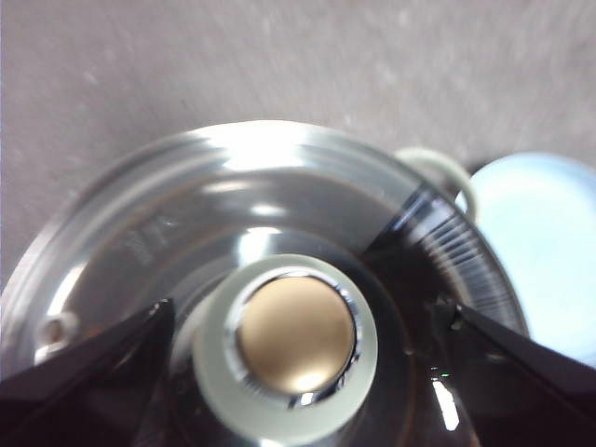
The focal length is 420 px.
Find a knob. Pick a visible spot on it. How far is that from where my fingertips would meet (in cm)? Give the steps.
Where the fingertips would meet: at (308, 325), depth ≈ 12.3 cm
Knob: at (290, 350), depth ≈ 13.4 cm
Ahead = object depth − fingertip depth = 13.4 − 12.3 = 1.1 cm
Right of the fingertips ≈ -0.6 cm
Down from the fingertips ≈ 1.0 cm
Total distance = √(ahead² + right² + down²) = √(1.1² + (-0.6)² + 1.0²) = 1.6 cm
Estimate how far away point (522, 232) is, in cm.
38.1
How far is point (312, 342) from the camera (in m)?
0.135
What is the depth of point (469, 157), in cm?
41.2
